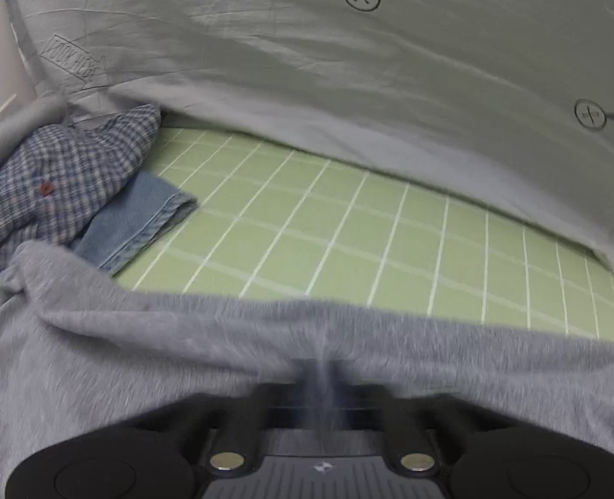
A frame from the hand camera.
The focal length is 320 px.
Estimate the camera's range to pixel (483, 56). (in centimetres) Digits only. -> 17.7
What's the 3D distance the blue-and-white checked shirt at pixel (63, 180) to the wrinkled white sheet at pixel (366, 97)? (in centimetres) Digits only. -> 26.9
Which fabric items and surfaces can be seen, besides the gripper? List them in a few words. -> grey fabric, checked cloth, blue denim, pale wrinkled sheet, green gridded surface
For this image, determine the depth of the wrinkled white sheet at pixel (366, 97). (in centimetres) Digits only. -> 25.7
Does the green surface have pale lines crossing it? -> Yes, pale lines cross the green surface in a grid.
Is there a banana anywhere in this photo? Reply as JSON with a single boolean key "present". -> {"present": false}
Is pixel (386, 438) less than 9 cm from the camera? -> Yes
